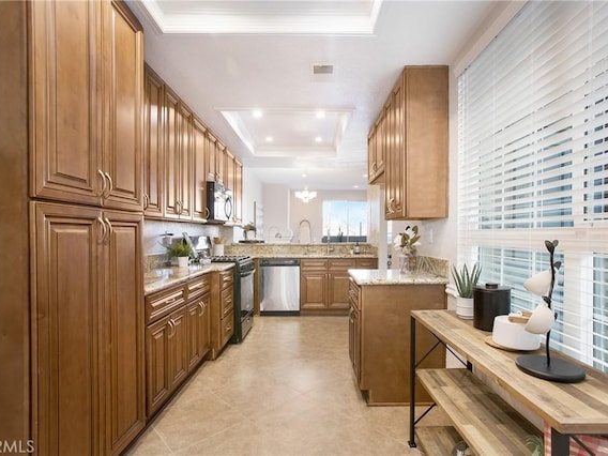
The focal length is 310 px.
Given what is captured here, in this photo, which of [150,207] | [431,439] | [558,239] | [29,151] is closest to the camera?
[29,151]

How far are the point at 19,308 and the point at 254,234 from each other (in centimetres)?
588

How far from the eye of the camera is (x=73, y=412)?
4.16ft

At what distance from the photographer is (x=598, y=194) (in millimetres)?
1165

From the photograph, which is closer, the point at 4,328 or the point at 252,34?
the point at 4,328

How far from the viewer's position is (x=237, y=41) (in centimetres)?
195

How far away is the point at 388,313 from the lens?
2.27m

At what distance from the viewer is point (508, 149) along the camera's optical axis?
1.66 metres

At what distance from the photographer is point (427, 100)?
230cm

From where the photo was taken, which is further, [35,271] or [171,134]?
[171,134]

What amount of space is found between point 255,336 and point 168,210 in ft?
6.53

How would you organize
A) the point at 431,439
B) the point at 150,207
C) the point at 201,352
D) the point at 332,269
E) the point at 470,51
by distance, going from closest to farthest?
the point at 431,439 < the point at 470,51 < the point at 150,207 < the point at 201,352 < the point at 332,269

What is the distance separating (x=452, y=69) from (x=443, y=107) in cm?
26

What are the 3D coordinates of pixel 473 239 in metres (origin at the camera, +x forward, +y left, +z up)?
(2.01, -1.08, -0.07)

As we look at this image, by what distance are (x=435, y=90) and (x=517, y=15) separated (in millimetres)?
739

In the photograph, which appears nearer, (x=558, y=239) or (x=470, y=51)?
(x=558, y=239)

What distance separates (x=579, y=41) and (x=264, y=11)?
153 cm

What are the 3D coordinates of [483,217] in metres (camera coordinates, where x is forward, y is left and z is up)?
(1.94, -1.10, 0.06)

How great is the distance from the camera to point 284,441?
1865 mm

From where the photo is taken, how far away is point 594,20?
1.14 metres

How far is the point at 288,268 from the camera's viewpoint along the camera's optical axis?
15.9 feet

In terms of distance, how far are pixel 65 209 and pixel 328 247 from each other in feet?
14.0

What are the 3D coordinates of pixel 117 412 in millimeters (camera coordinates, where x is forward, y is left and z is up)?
(1585, 955, -942)
